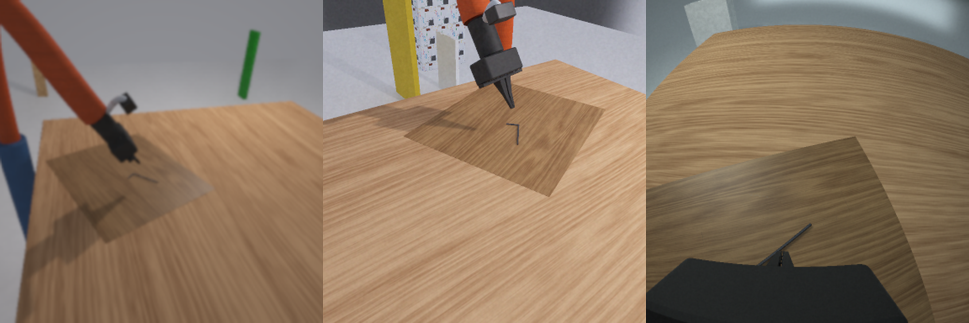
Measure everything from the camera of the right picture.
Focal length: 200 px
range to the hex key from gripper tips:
56 millimeters
